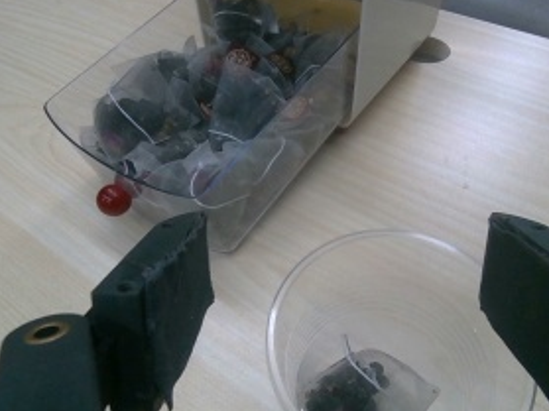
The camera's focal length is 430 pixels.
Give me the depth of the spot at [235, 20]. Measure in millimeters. 274
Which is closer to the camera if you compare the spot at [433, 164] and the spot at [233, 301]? spot at [233, 301]
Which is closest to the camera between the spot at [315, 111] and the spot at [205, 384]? spot at [205, 384]
